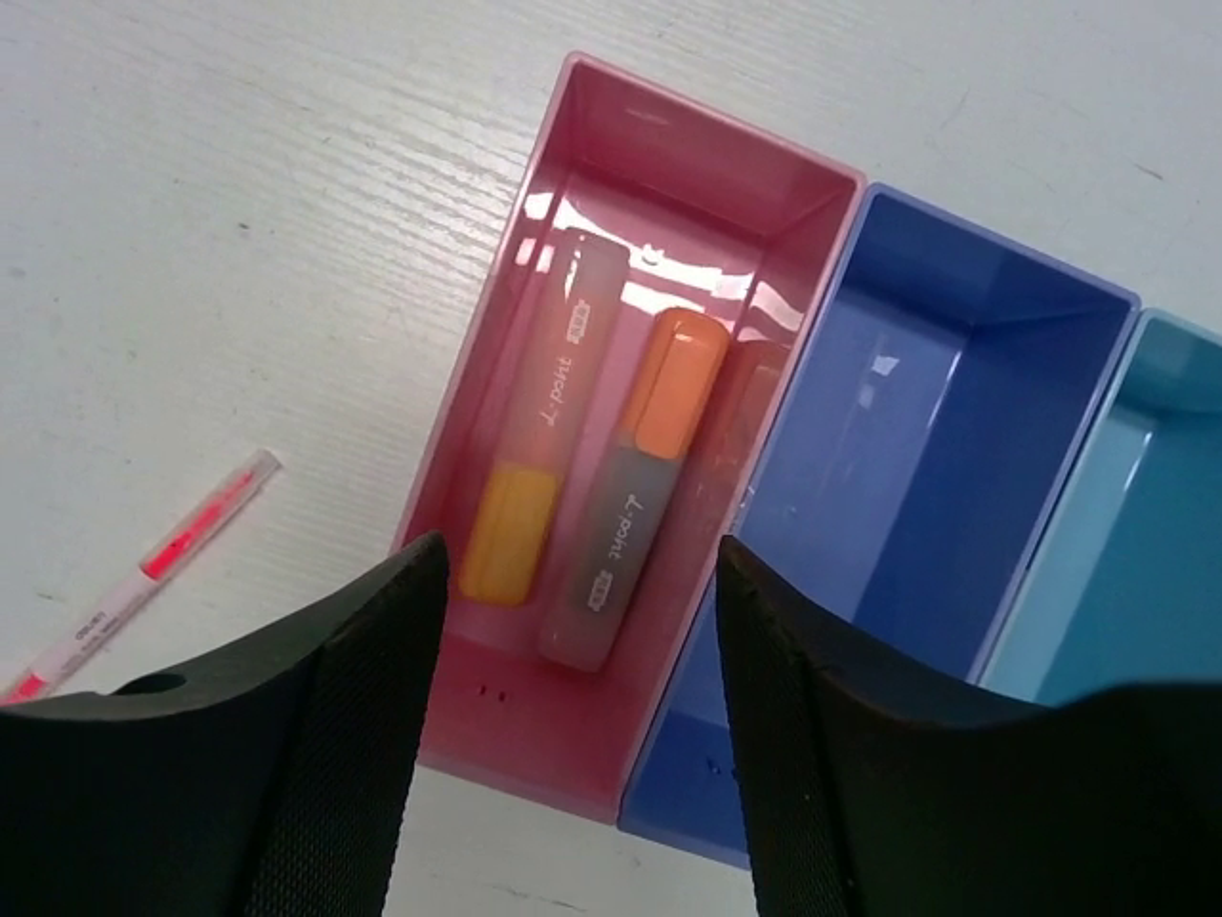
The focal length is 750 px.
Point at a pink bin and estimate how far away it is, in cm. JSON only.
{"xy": [711, 218], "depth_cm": 23.2}
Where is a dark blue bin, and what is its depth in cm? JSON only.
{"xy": [951, 377], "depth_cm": 24.7}
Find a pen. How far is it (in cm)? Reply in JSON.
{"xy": [172, 554], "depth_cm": 23.5}
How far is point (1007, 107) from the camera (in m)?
0.242
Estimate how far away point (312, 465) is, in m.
0.240
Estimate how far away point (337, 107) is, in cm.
22.8
